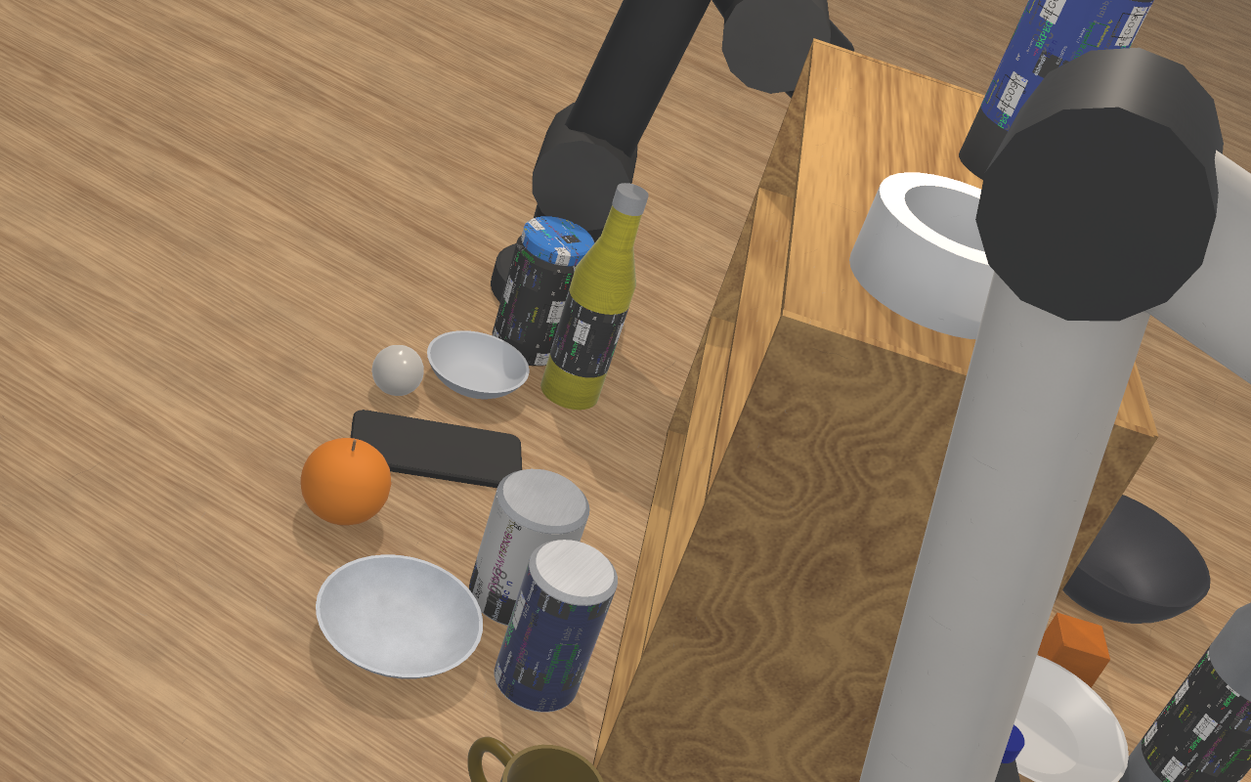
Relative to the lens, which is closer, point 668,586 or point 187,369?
point 668,586

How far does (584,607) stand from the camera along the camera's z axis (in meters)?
0.969

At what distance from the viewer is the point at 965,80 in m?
2.550

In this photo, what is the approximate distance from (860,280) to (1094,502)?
18.3 centimetres

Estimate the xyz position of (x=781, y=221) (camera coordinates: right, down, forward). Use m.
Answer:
(0.132, -0.144, 1.170)

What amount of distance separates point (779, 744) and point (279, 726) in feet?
1.134

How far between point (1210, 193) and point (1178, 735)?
0.770 m

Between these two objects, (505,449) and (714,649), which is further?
(505,449)

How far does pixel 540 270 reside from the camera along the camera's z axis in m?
1.332

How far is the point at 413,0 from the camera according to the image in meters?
2.113

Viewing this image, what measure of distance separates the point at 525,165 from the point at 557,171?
0.400 meters

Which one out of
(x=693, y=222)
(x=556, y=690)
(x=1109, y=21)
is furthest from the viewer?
(x=693, y=222)

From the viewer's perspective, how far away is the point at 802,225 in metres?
0.846

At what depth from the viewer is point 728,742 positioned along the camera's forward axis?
3.030 ft

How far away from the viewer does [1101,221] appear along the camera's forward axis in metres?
0.456

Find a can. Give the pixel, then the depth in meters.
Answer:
(520, 531), 1.039 meters

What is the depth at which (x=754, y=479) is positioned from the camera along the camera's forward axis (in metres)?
0.806

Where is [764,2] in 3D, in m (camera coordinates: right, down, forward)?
(0.125, -0.350, 1.240)
